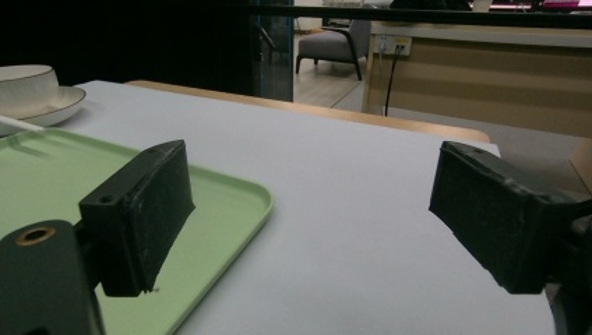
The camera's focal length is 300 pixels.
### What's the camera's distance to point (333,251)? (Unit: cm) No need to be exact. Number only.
24

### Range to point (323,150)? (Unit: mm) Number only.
391

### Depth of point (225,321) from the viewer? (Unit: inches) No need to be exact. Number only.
7

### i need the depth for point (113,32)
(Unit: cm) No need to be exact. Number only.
102

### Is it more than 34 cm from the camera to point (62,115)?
yes

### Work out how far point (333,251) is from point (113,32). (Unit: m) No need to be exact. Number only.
1.14

